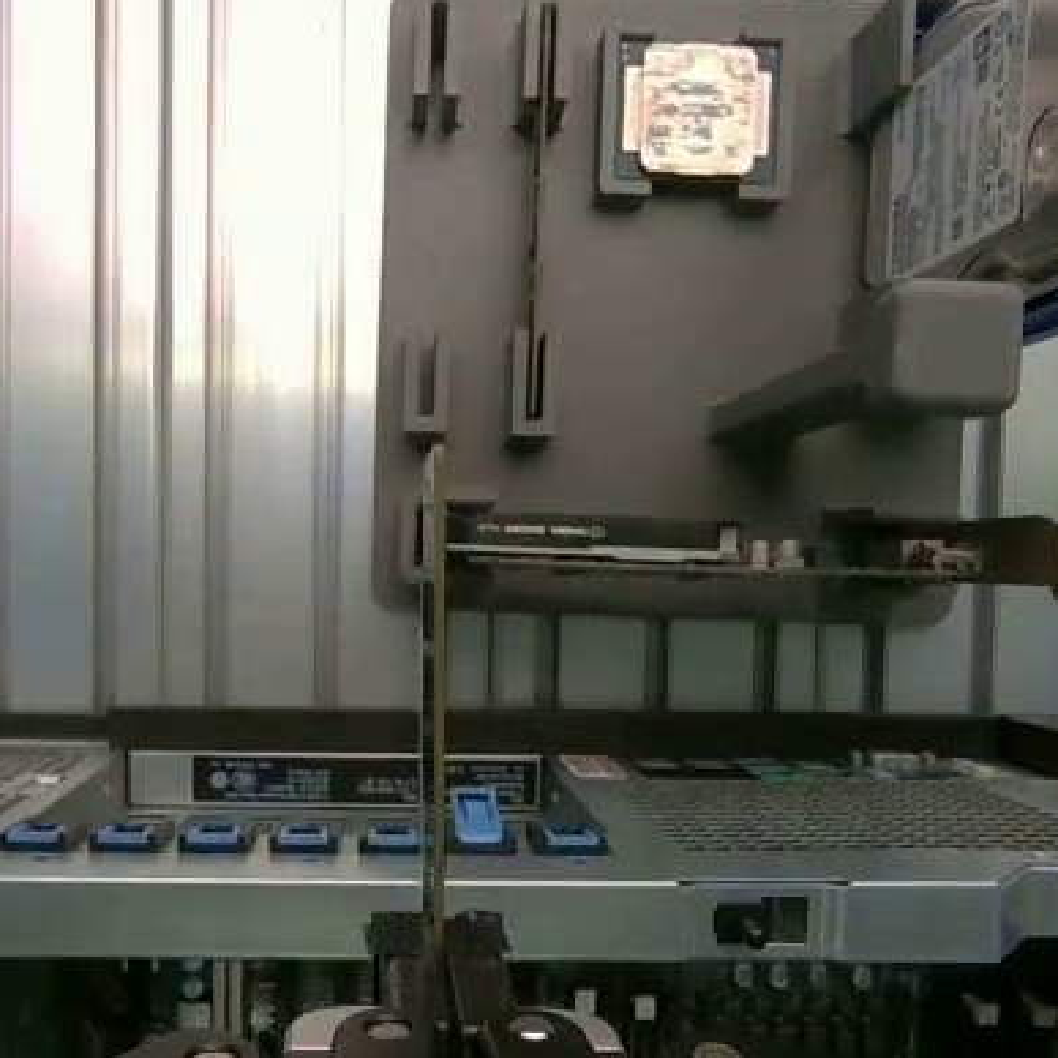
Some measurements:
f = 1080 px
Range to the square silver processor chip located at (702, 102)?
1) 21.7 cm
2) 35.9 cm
2

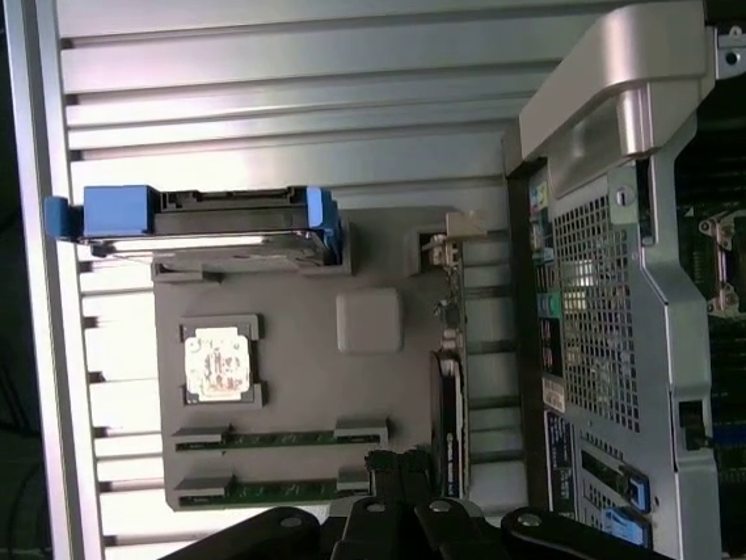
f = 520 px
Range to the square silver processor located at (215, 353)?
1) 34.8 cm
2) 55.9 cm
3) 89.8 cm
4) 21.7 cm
1

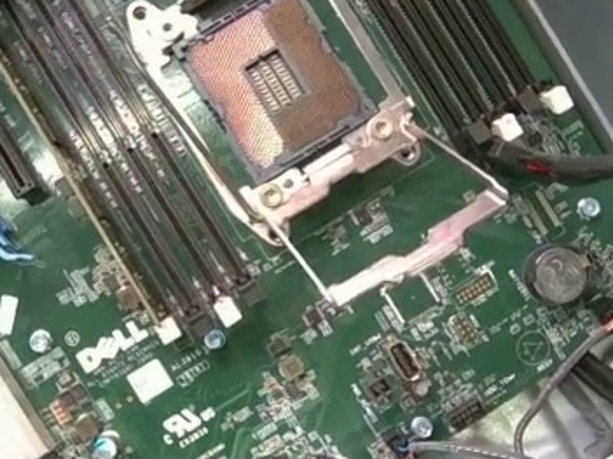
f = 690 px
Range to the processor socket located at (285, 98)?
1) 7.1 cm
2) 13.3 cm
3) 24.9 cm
3

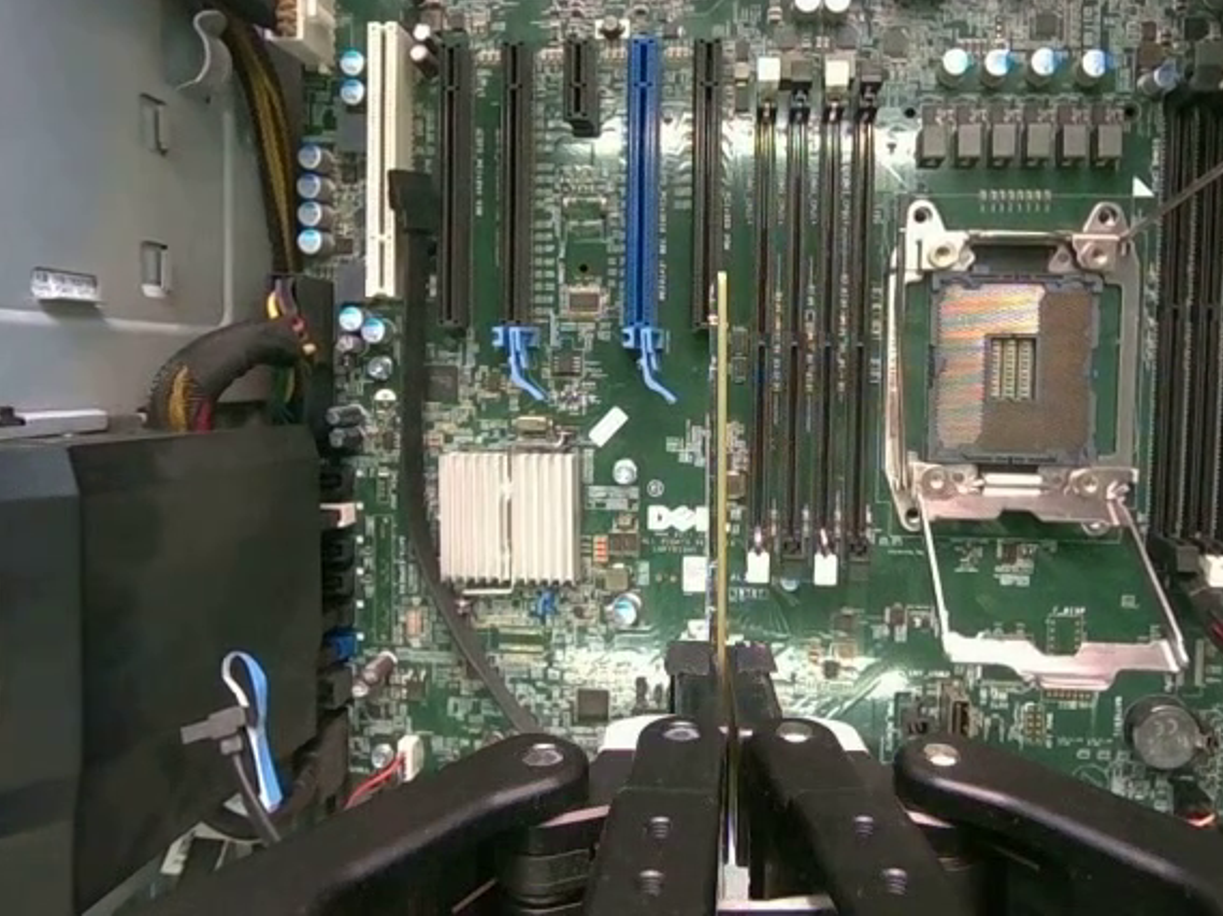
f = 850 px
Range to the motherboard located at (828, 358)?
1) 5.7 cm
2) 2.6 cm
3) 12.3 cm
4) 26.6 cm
4

